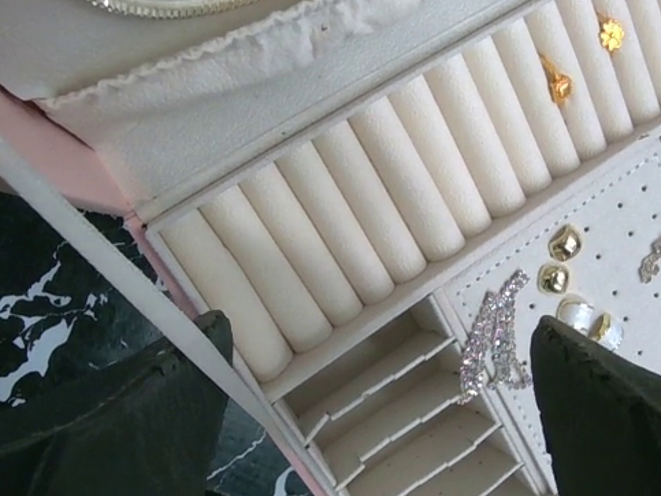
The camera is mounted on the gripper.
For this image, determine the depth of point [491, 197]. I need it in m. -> Approximately 0.198 m.
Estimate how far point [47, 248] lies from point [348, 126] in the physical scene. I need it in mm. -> Estimated: 127 mm.
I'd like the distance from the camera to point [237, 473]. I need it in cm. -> Its depth is about 26.8 cm.
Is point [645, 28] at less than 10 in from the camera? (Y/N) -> Y
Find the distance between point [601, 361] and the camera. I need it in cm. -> Around 10.1 cm.
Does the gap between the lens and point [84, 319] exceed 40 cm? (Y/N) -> N
